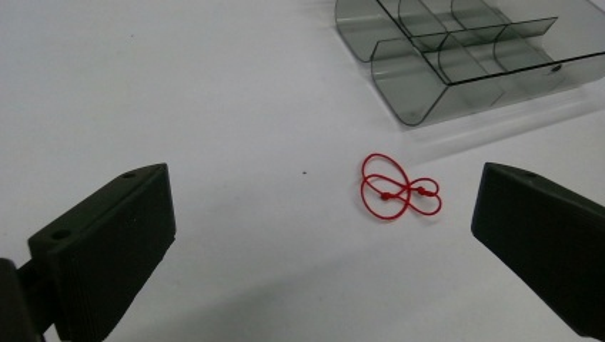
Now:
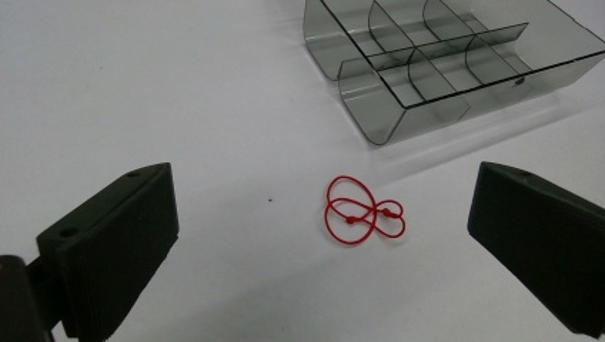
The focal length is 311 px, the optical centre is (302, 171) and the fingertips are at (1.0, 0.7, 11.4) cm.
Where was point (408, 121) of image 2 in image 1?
[445, 102]
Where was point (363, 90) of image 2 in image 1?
[396, 72]
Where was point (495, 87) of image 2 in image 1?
[532, 72]
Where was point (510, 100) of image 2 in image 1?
[538, 92]
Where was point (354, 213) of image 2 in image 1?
[389, 189]
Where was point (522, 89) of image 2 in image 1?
[556, 78]
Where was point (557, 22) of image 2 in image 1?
[588, 16]
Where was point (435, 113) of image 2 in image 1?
[466, 99]
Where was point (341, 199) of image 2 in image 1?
[375, 175]
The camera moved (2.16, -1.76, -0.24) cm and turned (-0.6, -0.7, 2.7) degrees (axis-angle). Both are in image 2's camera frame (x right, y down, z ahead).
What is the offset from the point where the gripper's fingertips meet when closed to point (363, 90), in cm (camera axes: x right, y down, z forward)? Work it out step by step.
Same point in image 1: (396, 72)
Lens distortion: small
With the camera's turn undone = (396, 72) rotated by (0.6, 0.7, -2.7) degrees = (396, 64)
Disparity in x = 396 - 363 = 33 px
Pixels from centre = 396 - 302 = 94 px
Depth = (focal length * move right - pixels from centre * move ahead) / disparity = (311 * 2.16 - 94 * (-0.24)) / 33 = (671.76 - (-22.56)) / 33 = 694.32 / 33 = 21.0 cm
Right of the camera = (x - centre x) * depth / focal length = (363 - 302) * 21.0 / 311 = 4.1 cm
Down from the camera = (y - centre y) * depth / focal length = (90 - 171) * 21.0 / 311 = -5.5 cm
Offset = (right, down, depth) - fingertips = (4.1, -5.5, 21.0) - (1.0, 0.7, 11.4) = (3.1, -6.2, 9.6) cm
Would closing now pinch that exact spot? no
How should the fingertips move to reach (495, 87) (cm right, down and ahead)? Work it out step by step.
Same point in image 1: (532, 72)
Lens distortion: small
With the camera's turn undone = (532, 72) rotated by (0.6, 0.7, -2.7) degrees = (534, 57)
Disparity in x = 534 - 495 = 39 px
Pixels from centre = 534 - 302 = 232 px
Depth = (focal length * move right - pixels from centre * move ahead) / disparity = (311 * 2.16 - 232 * (-0.24)) / 39 = (671.76 - (-55.68)) / 39 = 727.44 / 39 = 18.7 cm
Right of the camera = (x - centre x) * depth / focal length = (495 - 302) * 18.7 / 311 = 11.6 cm
Down from the camera = (y - centre y) * depth / focal length = (87 - 171) * 18.7 / 311 = -5.1 cm
Offset = (right, down, depth) - fingertips = (11.6, -5.1, 18.7) - (1.0, 0.7, 11.4) = (10.6, -5.8, 7.3) cm
Would closing now pinch that exact spot? no
